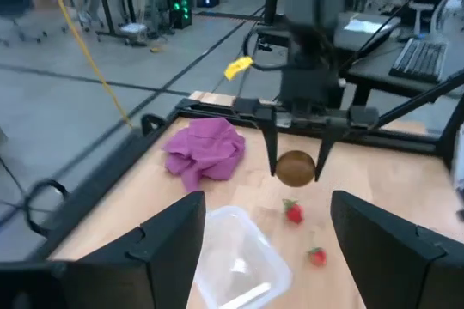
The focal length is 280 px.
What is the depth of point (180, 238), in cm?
7.6
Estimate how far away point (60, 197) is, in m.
1.631
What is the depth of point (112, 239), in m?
0.489
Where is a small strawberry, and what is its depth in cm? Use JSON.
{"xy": [316, 253], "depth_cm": 46.2}
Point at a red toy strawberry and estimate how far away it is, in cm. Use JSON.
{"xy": [293, 209], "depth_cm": 52.7}
